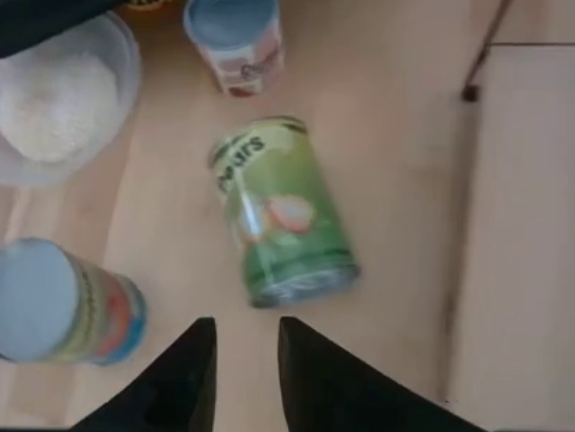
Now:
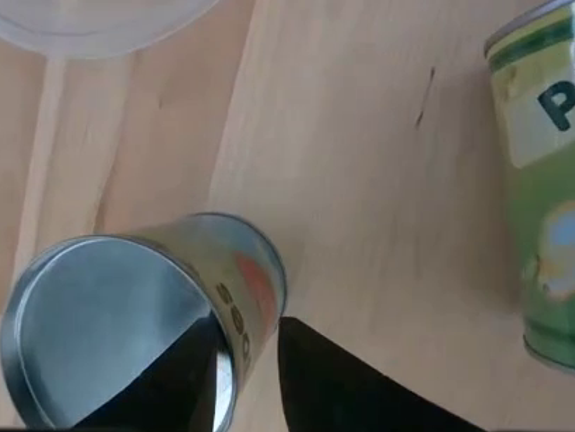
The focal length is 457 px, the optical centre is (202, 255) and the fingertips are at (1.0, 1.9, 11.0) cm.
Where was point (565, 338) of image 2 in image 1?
[258, 276]
